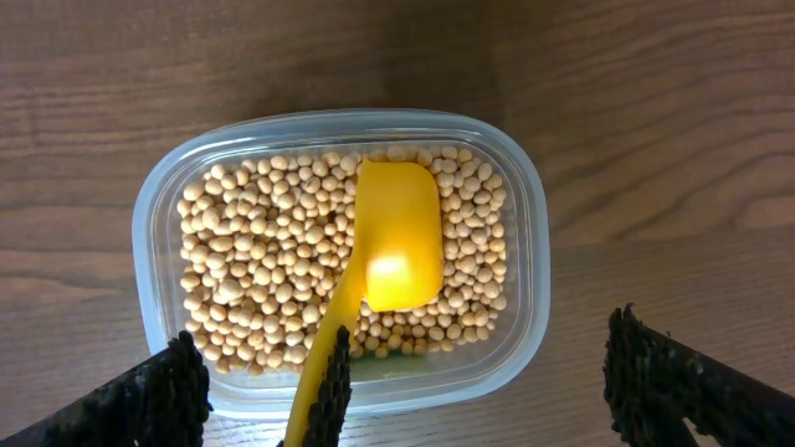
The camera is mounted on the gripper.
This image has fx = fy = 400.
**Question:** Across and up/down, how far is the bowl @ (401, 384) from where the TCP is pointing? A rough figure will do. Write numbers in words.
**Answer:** right by zero centimetres, then down by six centimetres

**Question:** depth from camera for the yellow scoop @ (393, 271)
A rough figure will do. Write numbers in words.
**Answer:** fifteen centimetres

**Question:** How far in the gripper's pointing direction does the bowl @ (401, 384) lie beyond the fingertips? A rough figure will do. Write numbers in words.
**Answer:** five centimetres

